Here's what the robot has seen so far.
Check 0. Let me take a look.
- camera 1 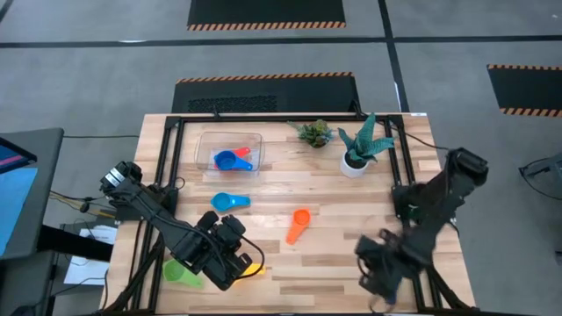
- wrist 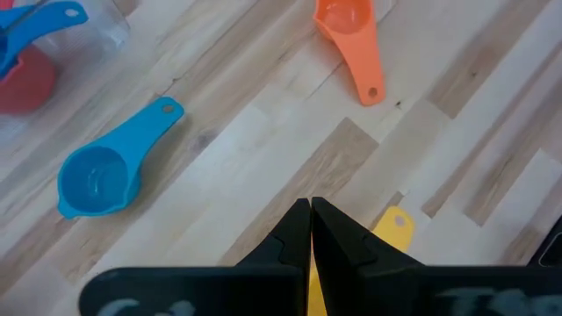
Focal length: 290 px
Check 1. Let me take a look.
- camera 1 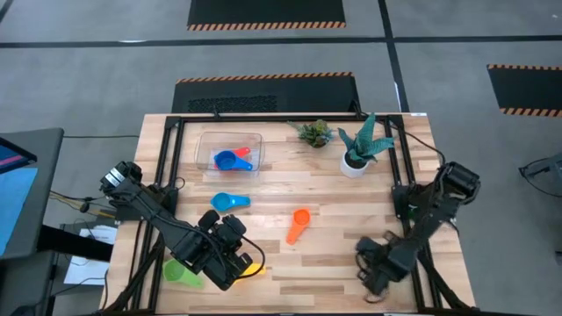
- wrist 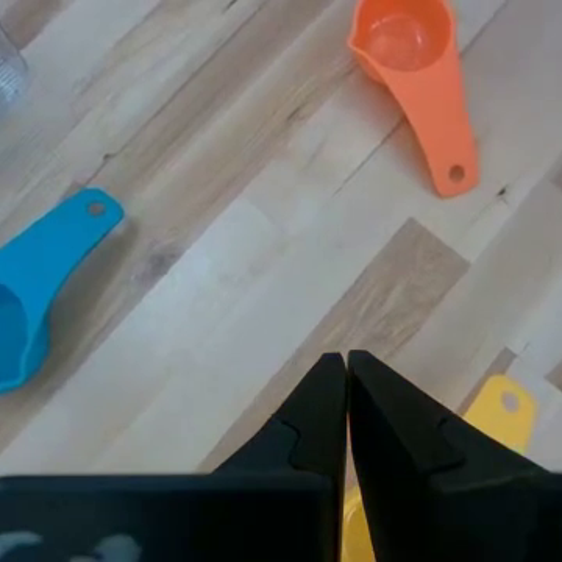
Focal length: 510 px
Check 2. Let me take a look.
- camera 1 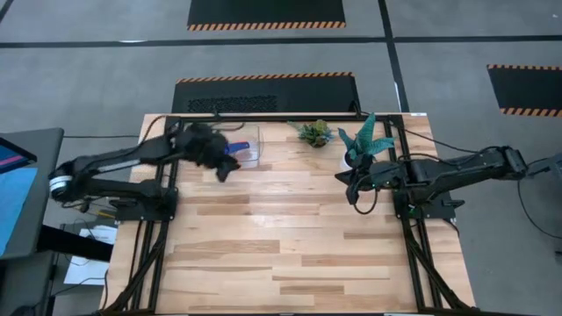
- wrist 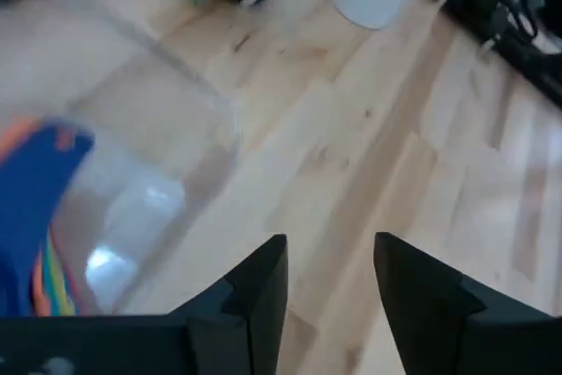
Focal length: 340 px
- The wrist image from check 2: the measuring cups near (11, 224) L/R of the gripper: left
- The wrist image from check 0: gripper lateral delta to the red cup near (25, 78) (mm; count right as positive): -256
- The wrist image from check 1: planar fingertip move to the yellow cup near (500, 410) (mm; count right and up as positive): [89, -86]
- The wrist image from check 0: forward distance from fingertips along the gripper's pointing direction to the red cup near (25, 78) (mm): 180
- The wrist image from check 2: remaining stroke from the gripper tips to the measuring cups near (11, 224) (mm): 49
